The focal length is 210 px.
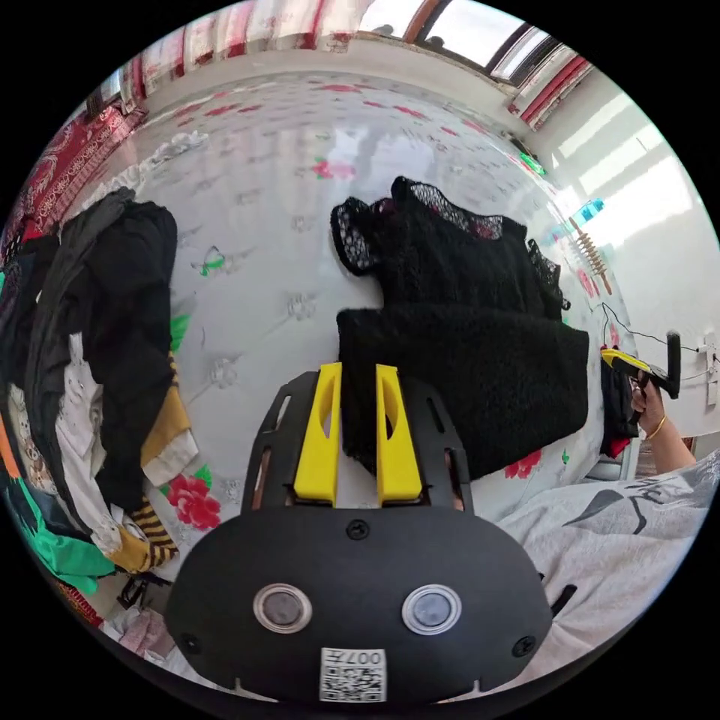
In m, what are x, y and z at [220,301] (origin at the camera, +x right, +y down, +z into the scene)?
(-0.173, -0.080, 0.215)

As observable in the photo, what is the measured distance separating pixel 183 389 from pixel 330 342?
0.185 meters

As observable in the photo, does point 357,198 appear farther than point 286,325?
Yes

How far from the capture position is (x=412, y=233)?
0.263m

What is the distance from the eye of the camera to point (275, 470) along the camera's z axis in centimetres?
6.5

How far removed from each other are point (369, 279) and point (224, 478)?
0.298 meters

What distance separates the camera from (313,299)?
0.240 metres

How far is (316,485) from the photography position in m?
0.062

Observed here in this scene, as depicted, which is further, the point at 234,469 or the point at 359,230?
the point at 359,230

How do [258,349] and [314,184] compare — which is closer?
[258,349]

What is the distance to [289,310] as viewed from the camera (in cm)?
23.1

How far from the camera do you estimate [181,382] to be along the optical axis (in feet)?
0.627

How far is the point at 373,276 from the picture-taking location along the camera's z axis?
0.860 ft

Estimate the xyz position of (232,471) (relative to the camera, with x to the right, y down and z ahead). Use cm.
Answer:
(-14.5, 11.6, 19.0)

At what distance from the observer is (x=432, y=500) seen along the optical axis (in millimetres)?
58

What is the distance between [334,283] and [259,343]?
0.115 m

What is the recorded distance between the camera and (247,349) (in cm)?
21.5

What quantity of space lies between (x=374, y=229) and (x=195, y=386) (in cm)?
30.8

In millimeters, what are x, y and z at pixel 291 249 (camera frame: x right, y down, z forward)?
(-93, -154, 244)

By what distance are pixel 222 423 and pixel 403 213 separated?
37.8 cm

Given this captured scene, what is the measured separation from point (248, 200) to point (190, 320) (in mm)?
211
